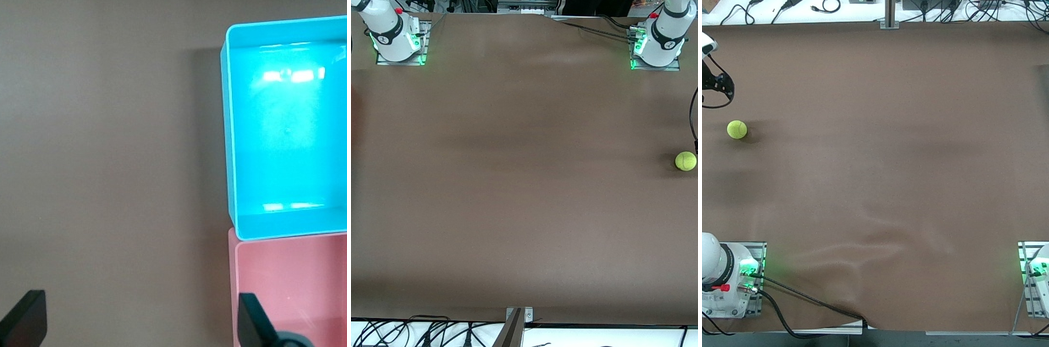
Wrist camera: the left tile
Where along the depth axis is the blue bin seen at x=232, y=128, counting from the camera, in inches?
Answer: Looks like 19 in.
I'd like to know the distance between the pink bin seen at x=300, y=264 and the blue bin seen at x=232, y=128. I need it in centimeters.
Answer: approx 32 cm
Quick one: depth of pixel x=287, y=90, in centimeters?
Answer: Looks like 58 cm.
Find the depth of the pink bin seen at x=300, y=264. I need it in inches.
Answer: Its depth is about 25 in.
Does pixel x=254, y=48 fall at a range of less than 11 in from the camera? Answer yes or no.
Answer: no
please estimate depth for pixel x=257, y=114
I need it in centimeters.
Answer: Around 59 cm.
